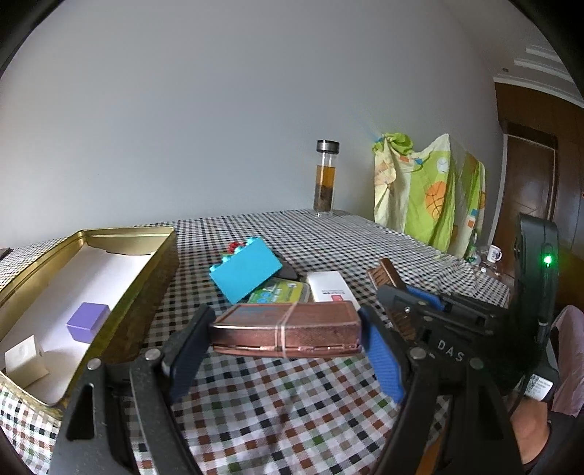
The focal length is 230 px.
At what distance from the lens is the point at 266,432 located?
0.340ft

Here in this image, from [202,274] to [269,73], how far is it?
1.772ft

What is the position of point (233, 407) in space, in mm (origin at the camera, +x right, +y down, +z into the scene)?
(-35, 105, 119)

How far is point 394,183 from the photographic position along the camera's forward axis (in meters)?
0.709

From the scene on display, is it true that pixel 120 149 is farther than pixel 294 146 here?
No

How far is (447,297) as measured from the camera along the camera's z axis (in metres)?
0.160

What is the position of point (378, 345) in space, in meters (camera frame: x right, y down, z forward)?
(0.039, 0.041, 0.083)

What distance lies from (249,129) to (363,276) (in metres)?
0.448

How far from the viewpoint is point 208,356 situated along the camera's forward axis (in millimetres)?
158

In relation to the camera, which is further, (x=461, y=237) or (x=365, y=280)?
(x=461, y=237)

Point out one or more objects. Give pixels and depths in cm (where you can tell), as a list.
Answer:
- tilted blue brick (246, 273): 21.0 cm
- green label (279, 292): 21.1 cm
- open gold tin (146, 288): 17.8 cm
- checked tabletop (277, 398): 13.0 cm
- copper-brown box (286, 331): 9.2 cm
- purple cube (87, 320)

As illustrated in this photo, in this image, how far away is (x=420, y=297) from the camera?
0.154 meters

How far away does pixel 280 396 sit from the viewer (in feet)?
0.431

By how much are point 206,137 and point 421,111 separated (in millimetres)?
953

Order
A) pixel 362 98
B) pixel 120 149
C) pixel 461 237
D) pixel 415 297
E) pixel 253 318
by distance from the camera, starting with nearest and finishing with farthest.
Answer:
pixel 253 318 → pixel 415 297 → pixel 120 149 → pixel 362 98 → pixel 461 237

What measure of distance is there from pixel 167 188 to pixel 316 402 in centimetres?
52.1

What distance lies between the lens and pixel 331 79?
540 millimetres

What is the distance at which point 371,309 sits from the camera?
4.17 inches
